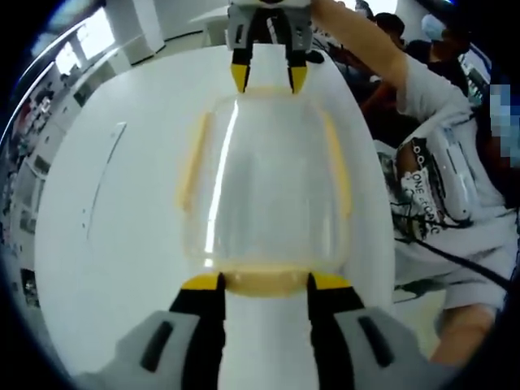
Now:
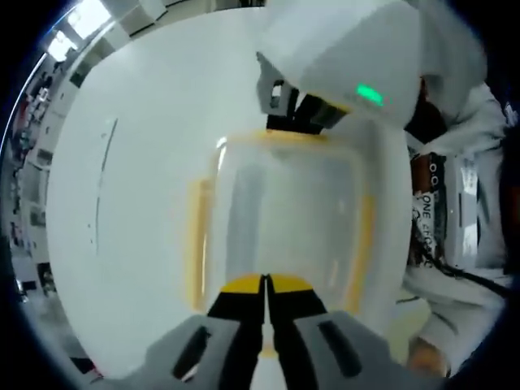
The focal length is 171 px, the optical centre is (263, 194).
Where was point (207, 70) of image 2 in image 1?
[207, 89]
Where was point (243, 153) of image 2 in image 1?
[234, 143]
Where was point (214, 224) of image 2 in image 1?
[208, 195]
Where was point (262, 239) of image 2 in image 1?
[249, 205]
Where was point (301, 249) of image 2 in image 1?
[285, 214]
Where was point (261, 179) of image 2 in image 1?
[248, 159]
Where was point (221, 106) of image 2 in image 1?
[218, 113]
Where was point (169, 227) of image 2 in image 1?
[166, 202]
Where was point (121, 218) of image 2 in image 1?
[120, 200]
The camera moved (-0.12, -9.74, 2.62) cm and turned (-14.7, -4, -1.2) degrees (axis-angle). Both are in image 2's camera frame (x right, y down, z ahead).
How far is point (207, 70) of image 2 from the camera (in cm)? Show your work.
In image 1: (207, 89)
Lens distortion: too large to triangulate
Depth by eye ≈ 24.0 cm
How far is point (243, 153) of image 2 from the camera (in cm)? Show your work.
In image 1: (234, 143)
Lens distortion: small
Without the rotation = (234, 143) rotated by (14.7, 4, 1.2) degrees = (245, 90)
Disparity in y = 90 - 153 = -63 px
Pixels from centre = 90 - 194 = -104 px
Depth = (focal length · move down - pixels from centre · move ahead) / disparity = (171 · (-9.74) - (-104) · 2.62) / (-63) = (-1665.54 - (-272.48)) / (-63) = -1393.06 / (-63) = 22.1 cm
